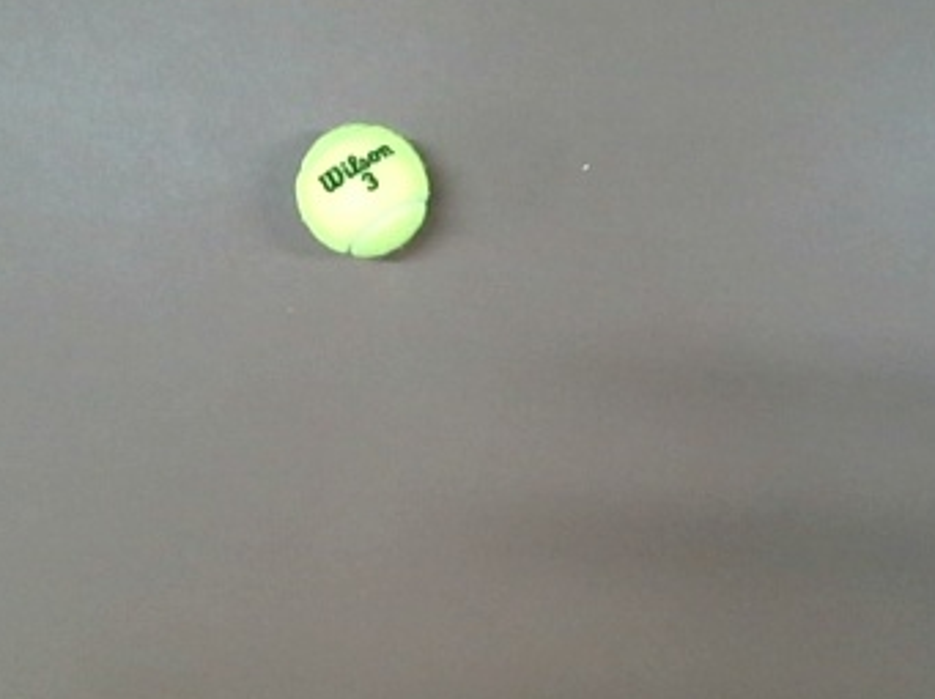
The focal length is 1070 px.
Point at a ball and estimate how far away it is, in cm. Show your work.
Pixel: (360, 182)
Opposite edges: (297, 190), (429, 190)
Apparent span = 429 - 297 = 132 px
Real span ≈ 6.7 cm
Distance from the camera = focal length * real span / apparent span = 1070 * 6.7 / 132 = 54.3 cm
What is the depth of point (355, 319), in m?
0.61
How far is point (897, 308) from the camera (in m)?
0.61
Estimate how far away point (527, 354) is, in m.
0.61
